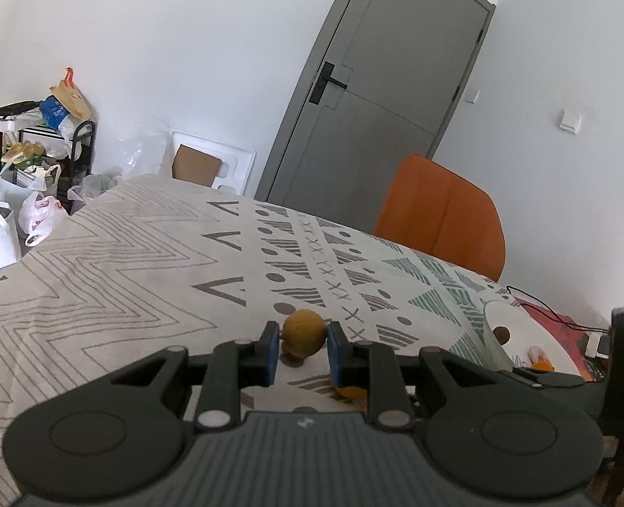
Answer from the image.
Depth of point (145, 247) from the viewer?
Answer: 24 centimetres
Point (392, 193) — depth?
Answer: 69 centimetres
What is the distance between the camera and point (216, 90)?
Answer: 134 centimetres
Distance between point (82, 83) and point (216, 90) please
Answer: 80 centimetres
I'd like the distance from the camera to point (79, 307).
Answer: 16 centimetres
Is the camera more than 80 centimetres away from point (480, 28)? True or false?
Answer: true
